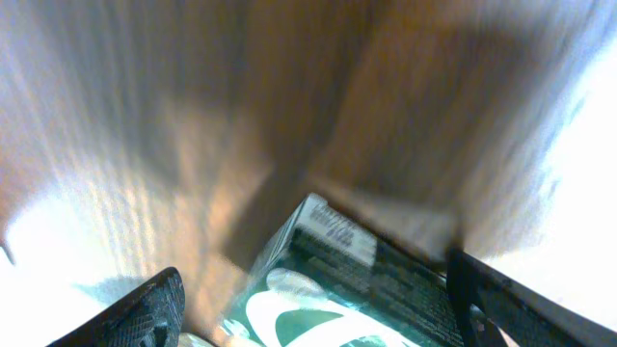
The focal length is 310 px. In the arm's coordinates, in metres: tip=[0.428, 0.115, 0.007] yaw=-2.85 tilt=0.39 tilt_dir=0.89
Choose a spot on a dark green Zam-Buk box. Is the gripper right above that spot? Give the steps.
Dark green Zam-Buk box: pixel (339, 292)
Where the gripper would land: (305, 286)
Error right in the image ≈ 0.012 m
Error up in the image ≈ 0.011 m
Image right, in the arm's axes = (cos(yaw), sin(yaw)) = (cos(-2.85), sin(-2.85)) = (-0.958, -0.287)
Image up, in the arm's axes = (-sin(yaw), cos(yaw)) = (0.287, -0.958)
Move = error right × image right + error up × image up = 0.012 × (-0.958, -0.287) + 0.011 × (0.287, -0.958) = (-0.008, -0.014) m
Target = tip + move = (0.428, 0.115) + (-0.008, -0.014) = (0.420, 0.101) m
Distance to move = √((-0.008)² + (-0.014)²) = 0.016 m
Lined up (within 0.02 m)? 0.016 < 0.02, so yes
